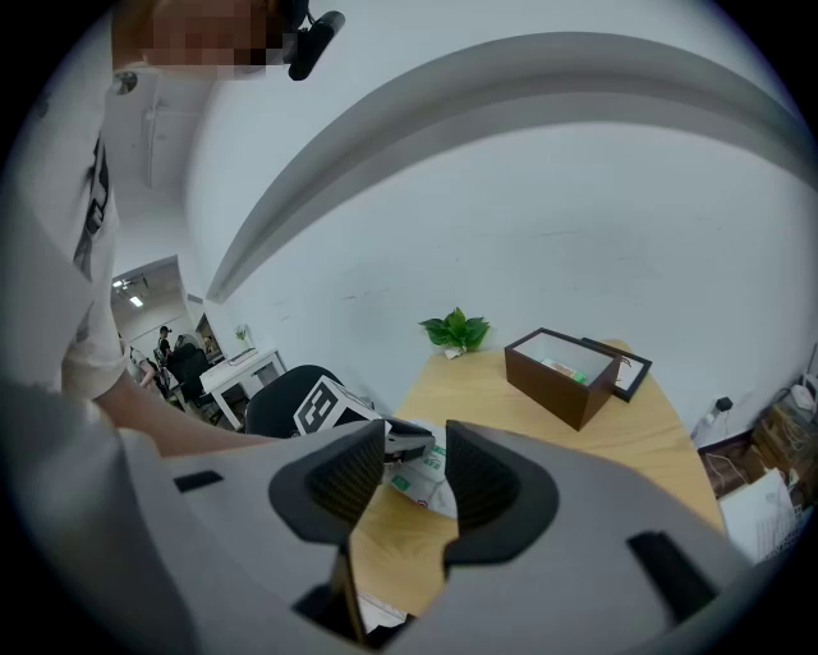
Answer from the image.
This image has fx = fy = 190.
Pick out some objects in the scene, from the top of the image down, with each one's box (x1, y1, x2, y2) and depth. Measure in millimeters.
- green potted plant: [419, 307, 490, 359]; 571 mm
- green potted plant: [234, 324, 252, 349]; 1520 mm
- brown box: [505, 329, 621, 430]; 249 mm
- black chair: [245, 365, 341, 439]; 620 mm
- white cardboard box: [294, 376, 381, 435]; 187 mm
- white green plastic packet: [385, 418, 458, 519]; 243 mm

